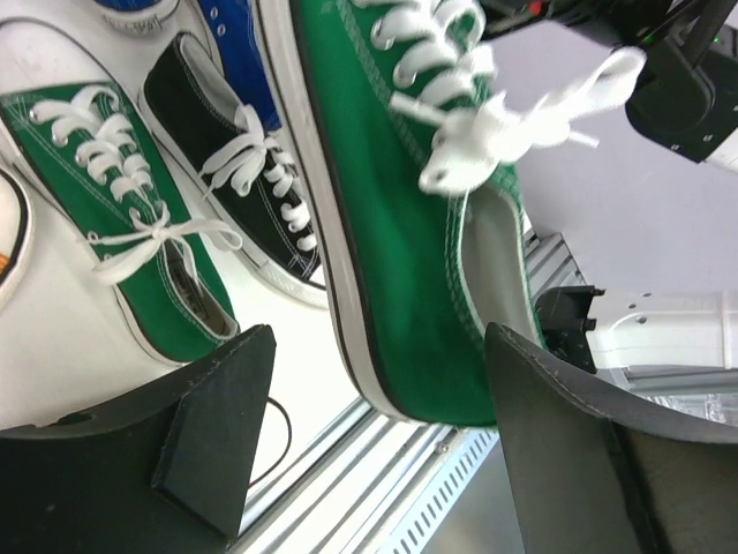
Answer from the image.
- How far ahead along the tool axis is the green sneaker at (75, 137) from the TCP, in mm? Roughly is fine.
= 164
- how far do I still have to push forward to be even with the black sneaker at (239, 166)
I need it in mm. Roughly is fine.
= 198
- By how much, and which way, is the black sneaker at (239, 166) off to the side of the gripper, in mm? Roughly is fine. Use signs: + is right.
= -105
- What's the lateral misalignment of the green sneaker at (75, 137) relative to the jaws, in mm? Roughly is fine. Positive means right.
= -190
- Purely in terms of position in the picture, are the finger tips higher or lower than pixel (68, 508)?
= higher
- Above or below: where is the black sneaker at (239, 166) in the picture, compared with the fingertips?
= above
